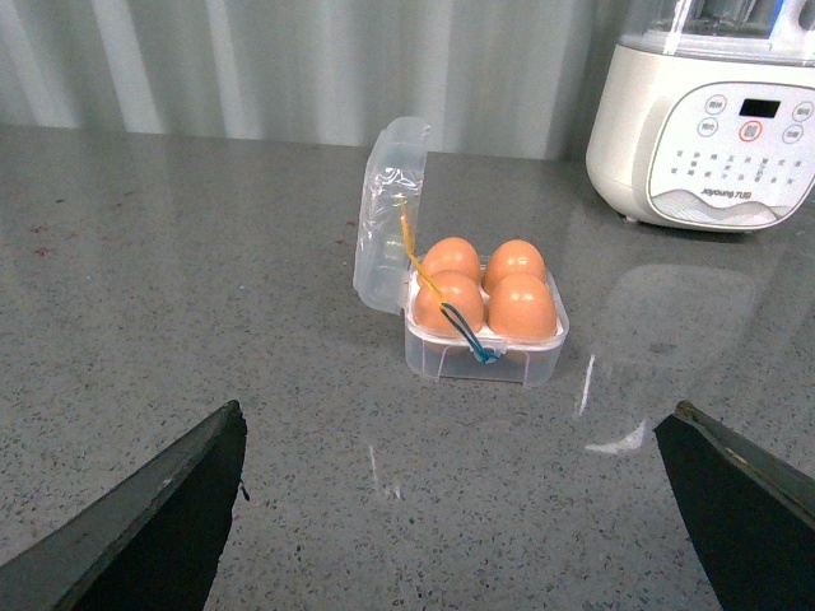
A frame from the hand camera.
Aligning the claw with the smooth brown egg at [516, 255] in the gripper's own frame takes 6.3 cm right and 6.4 cm down.
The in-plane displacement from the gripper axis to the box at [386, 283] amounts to 2.0 cm left and 6.6 cm down.
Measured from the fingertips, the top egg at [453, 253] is 23.9 cm away.
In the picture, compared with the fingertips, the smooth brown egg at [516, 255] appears higher.
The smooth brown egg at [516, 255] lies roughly 24.6 cm from the fingertips.
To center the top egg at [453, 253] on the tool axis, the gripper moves 2.2 cm right and 6.3 cm down.
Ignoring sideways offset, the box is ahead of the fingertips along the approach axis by 19.2 cm.
